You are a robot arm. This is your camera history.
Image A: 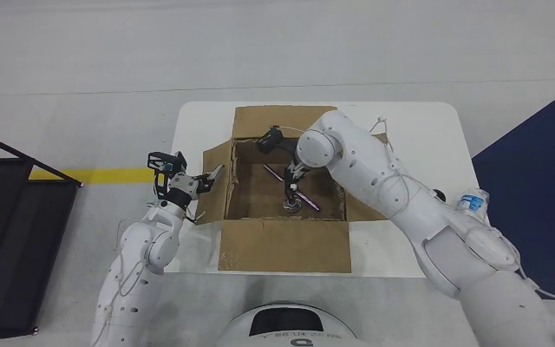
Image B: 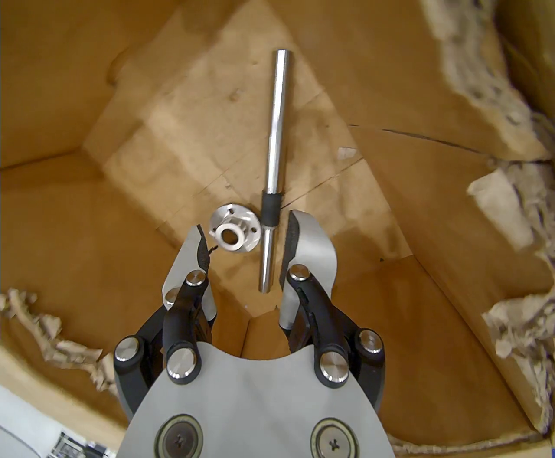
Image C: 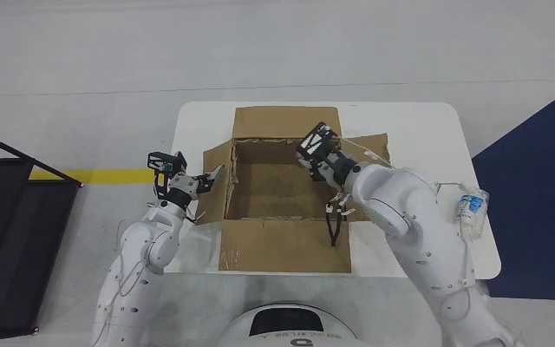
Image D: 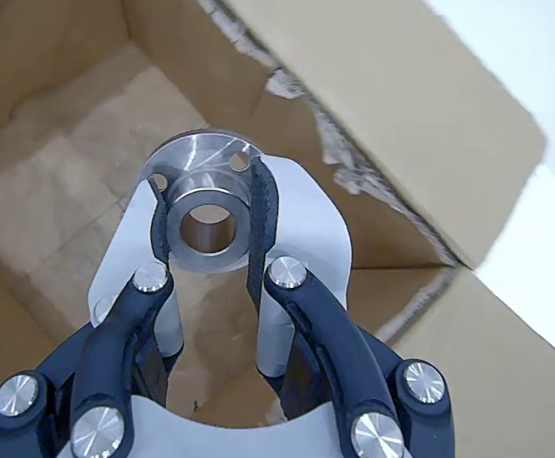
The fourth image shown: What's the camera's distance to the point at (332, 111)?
199 mm
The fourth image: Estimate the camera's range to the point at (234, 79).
242 mm
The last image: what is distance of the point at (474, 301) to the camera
204 mm
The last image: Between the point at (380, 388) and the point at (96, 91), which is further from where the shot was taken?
the point at (96, 91)
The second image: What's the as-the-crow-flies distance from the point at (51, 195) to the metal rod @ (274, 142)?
190 mm
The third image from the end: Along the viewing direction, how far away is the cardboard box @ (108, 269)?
182 mm
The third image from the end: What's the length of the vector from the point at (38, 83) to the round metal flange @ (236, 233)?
174 mm
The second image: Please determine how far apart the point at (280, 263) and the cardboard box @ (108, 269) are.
162 mm
